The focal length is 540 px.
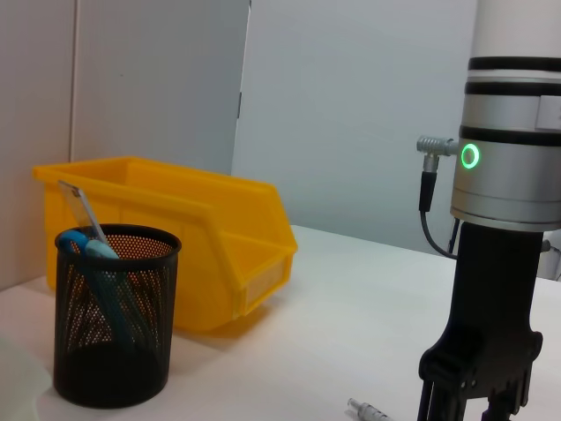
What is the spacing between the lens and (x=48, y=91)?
521 mm

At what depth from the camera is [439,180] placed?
3.042ft

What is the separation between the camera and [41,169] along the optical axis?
489 mm

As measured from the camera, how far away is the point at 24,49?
48.5cm

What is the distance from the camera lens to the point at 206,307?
1.499 feet

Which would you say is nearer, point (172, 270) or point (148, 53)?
point (172, 270)

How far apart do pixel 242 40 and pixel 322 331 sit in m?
0.56

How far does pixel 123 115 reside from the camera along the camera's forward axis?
63.6 cm

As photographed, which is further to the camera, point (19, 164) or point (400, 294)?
point (400, 294)

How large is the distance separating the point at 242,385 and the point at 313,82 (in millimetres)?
614

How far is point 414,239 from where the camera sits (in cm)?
94.4

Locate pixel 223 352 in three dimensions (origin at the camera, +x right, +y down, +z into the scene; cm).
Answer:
(-4.8, 11.9, 45.0)

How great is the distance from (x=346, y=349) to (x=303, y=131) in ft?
1.69

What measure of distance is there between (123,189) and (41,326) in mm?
135

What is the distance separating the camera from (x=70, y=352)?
0.35 m

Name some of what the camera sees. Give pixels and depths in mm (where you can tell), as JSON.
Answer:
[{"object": "clear ruler", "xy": [87, 221]}, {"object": "pen holder", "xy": [114, 327], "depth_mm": 344}]

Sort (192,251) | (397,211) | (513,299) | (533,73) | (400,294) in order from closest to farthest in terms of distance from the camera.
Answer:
(533,73)
(513,299)
(192,251)
(400,294)
(397,211)

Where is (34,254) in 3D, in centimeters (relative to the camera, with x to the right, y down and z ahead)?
(-24.9, 4.5, 54.6)
